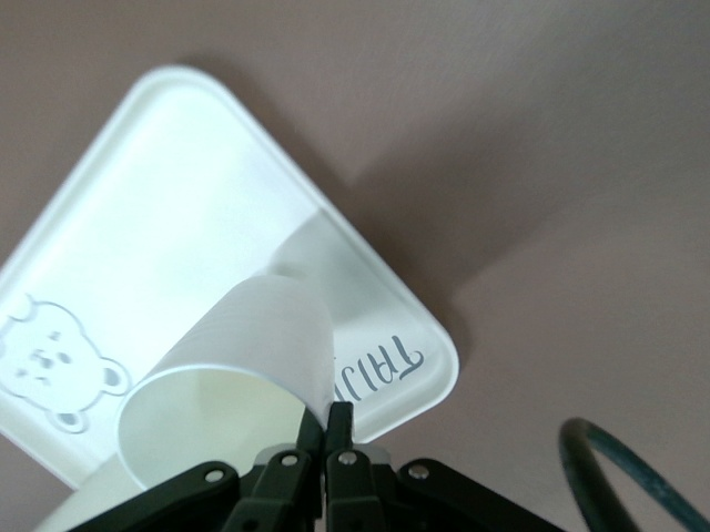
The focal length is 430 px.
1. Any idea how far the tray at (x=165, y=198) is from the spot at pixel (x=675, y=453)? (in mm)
That's roughly 316mm.
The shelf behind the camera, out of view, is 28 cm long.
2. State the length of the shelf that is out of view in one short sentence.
The shelf is 28 cm long.
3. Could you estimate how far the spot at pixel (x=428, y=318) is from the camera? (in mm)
About 227mm from the camera.
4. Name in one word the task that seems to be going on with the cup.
Grasping
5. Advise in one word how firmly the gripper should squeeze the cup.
Gently
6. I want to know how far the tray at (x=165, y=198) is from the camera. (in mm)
Somewhere near 227mm.
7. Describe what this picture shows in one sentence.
A black gripper is at the rim of a white cup over a white rounded tray with a cartoon bear and lettering on it, on a plain brownish surface.
